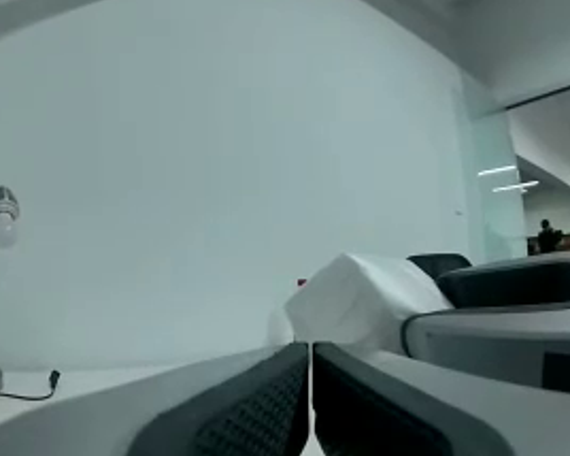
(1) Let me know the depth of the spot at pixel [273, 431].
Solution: 88 millimetres.
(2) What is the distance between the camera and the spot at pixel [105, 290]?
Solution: 793 millimetres.
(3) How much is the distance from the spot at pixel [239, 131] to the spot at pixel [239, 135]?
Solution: 15 millimetres.
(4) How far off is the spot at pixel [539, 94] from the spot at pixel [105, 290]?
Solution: 2844 millimetres.
